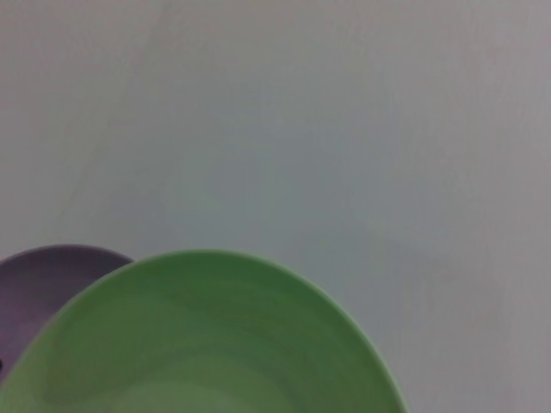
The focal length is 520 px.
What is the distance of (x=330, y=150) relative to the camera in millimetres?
589

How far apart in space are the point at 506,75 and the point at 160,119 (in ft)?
1.308

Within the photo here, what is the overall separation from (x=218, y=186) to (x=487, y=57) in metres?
0.337

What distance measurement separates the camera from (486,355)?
0.512 m

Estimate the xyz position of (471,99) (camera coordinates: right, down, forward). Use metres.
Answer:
(0.210, -0.120, 0.581)

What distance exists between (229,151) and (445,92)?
0.253m

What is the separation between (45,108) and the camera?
2.127 ft

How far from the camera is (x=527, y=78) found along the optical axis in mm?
577

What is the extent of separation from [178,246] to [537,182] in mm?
387

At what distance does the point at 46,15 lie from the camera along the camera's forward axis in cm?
68.6

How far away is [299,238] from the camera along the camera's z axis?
0.567 meters

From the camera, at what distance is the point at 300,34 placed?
633mm

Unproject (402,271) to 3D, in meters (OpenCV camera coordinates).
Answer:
(0.126, 0.066, 0.543)

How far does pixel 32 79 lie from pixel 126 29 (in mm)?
133

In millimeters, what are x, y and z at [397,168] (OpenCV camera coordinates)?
(127, -43, 572)

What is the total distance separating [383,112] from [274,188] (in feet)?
0.497

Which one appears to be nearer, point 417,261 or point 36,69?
point 417,261

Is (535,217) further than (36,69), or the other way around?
(36,69)

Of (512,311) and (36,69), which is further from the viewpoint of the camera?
(36,69)

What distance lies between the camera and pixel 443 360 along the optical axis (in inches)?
20.33

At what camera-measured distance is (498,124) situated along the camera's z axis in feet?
1.865
